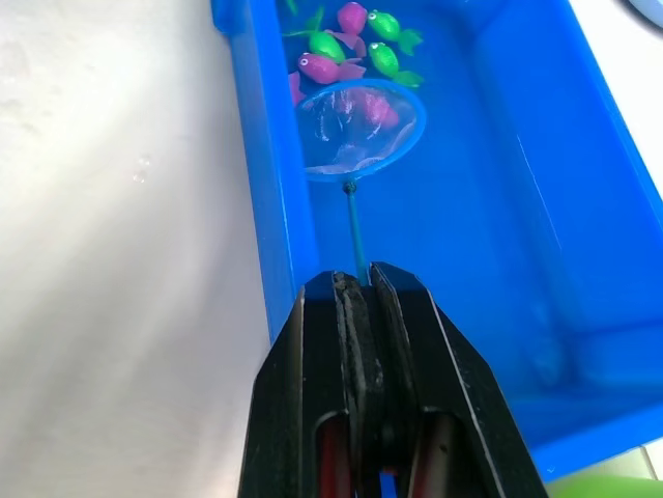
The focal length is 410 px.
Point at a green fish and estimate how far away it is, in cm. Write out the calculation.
Pixel: (385, 61)
Opposite edges: (369, 45), (414, 87)
Span in the image = sqrt((414 - 369)^2 + (87 - 45)^2) = 62 px
True span ≈ 3.7 cm
Depth = focal length * true span / span in the image = 410 * 3.7 / 62 = 24.5 cm
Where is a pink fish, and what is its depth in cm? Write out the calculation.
Pixel: (318, 67)
Opposite edges: (298, 66), (363, 74)
Span in the image = sqrt((363 - 298)^2 + (74 - 66)^2) = 65 px
True span ≈ 3.6 cm
Depth = focal length * true span / span in the image = 410 * 3.6 / 65 = 22.7 cm
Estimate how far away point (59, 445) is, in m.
0.148
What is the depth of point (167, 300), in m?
0.178
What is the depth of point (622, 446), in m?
0.138
